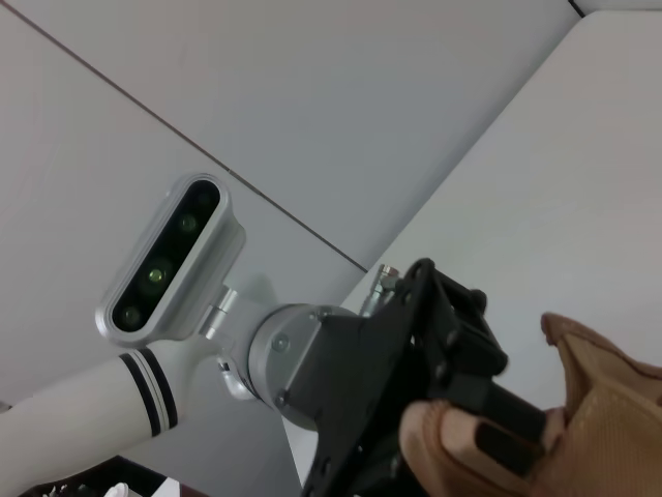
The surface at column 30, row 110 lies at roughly 64.3 centimetres from the camera.
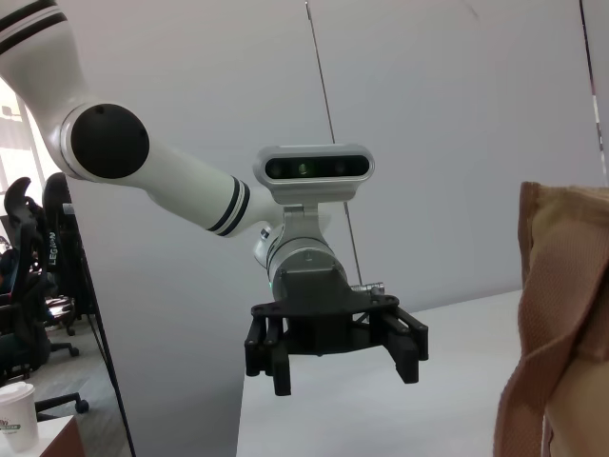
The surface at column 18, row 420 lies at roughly 114.6 centimetres from the camera.
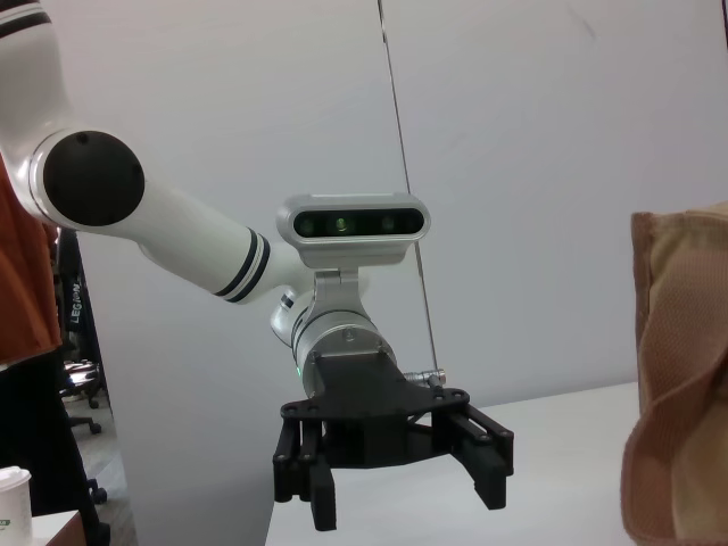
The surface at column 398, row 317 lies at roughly 83.1 centimetres from the camera.
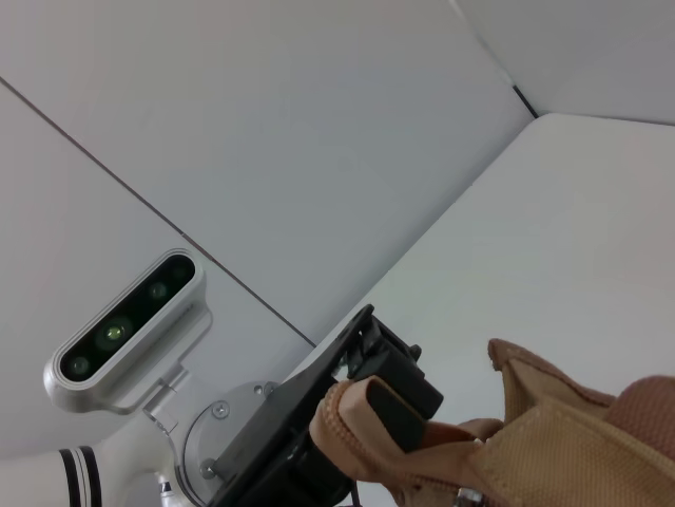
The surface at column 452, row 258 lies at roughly 71.0 centimetres from the camera.
